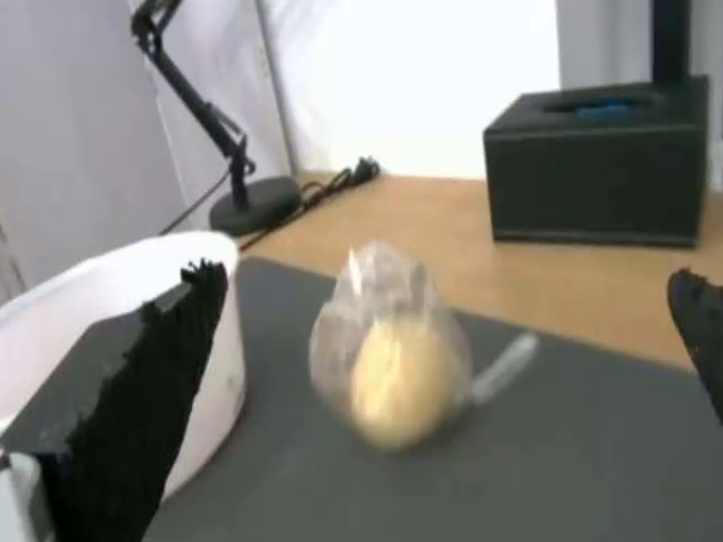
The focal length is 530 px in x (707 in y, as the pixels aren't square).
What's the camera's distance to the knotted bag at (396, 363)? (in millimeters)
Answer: around 330 mm
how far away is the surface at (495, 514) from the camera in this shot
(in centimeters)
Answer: around 29.6 cm
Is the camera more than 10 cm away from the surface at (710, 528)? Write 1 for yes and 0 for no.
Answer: 1
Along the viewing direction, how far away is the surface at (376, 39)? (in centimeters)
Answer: around 77.7 cm
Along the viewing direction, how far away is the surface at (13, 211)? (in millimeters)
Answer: around 960 mm
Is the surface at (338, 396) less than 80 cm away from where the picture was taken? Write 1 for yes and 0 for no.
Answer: 1
